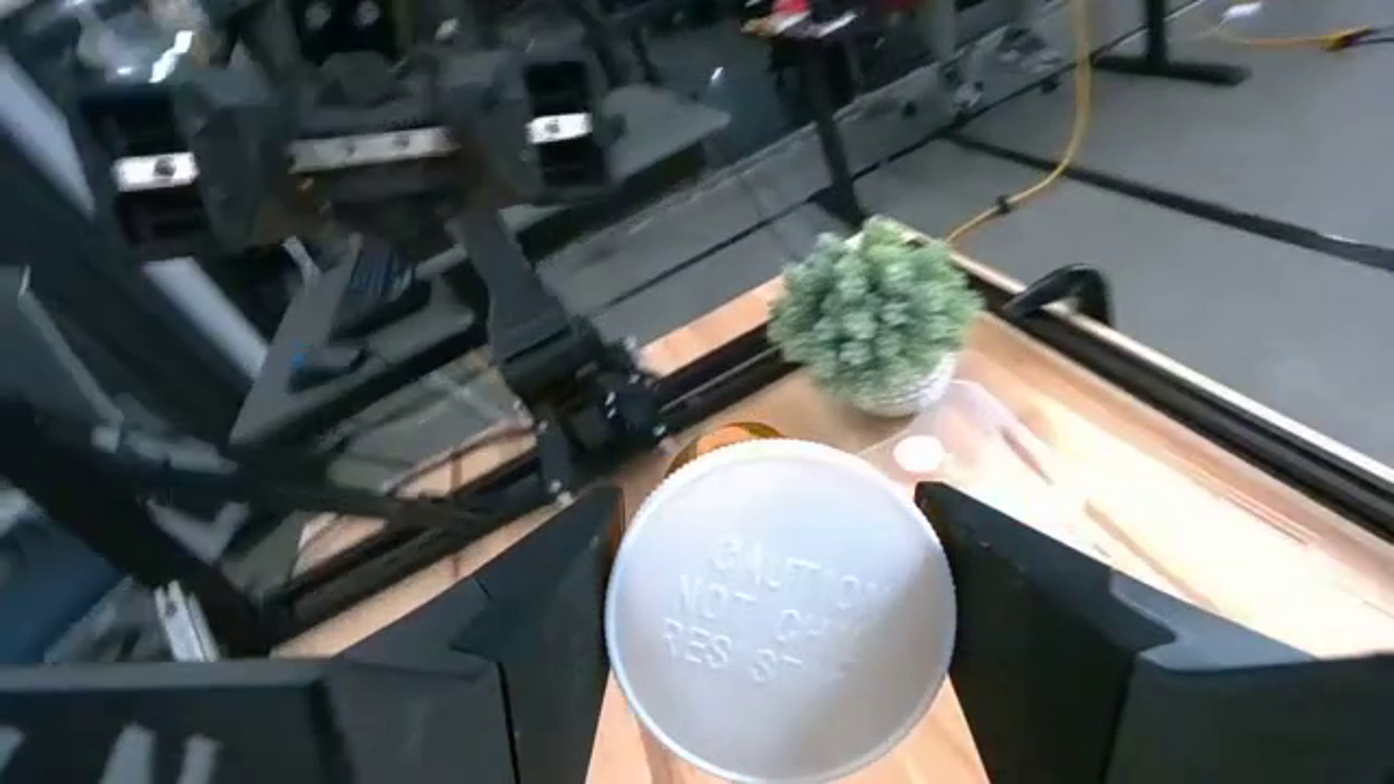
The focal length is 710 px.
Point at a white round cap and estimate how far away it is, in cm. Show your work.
Position in the image: (780, 597)
Edges: (606, 610), (955, 610)
Size in the image = 955 - 606 = 349 px
Real size ≈ 4.3 cm
Depth = focal length × real size / size in the image = 710 × 4.3 / 349 = 8.7 cm
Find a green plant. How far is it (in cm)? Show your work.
Position in the image: (874, 312)
Edges: (810, 367), (940, 245)
Size in the image = √((940 - 810)² + (367 - 245)²) = 178 px
Real size ≈ 13.6 cm
Depth = focal length × real size / size in the image = 710 × 13.6 / 178 = 54.2 cm
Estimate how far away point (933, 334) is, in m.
0.50
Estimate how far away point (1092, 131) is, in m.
2.61
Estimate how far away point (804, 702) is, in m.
0.09
